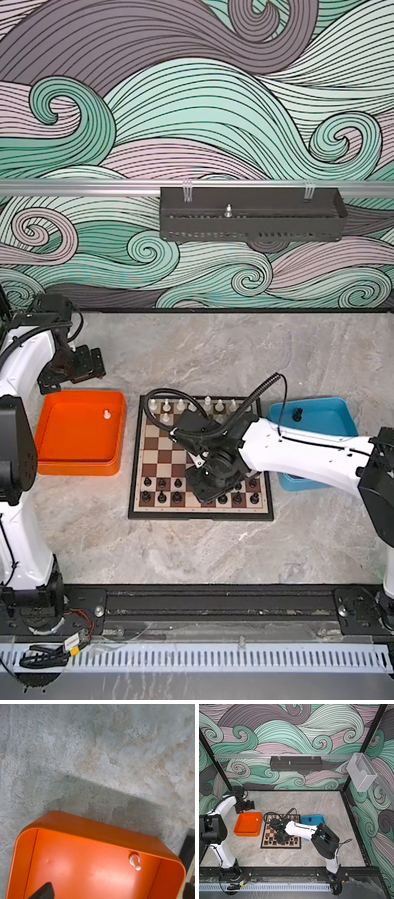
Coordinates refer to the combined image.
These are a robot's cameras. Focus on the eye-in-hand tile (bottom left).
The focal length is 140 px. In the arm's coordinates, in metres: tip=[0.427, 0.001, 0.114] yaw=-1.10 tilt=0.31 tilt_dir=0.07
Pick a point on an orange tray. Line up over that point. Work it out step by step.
Orange tray: at (94, 824)
Going straight down, the gripper lands at: (107, 835)
Gap right in the image ≈ -0.017 m
Gap up in the image ≈ 0.019 m
Image right, in the arm's axes = (cos(yaw), sin(yaw)) = (cos(-1.10), sin(-1.10)) = (0.454, -0.891)
Image up, in the arm's axes = (-sin(yaw), cos(yaw)) = (0.891, 0.454)
Move = gap right × image right + gap up × image up = -0.017 × (0.454, -0.891) + 0.019 × (0.891, 0.454) = (0.009, 0.024) m
Goal = tip + move = (0.427, 0.001) + (0.009, 0.024) = (0.436, 0.025) m
Length of the move = √(0.009² + 0.024²) = 0.026 m
Lined up to begin with (within 0.02 m)? 0.026 ≥ 0.02, so no
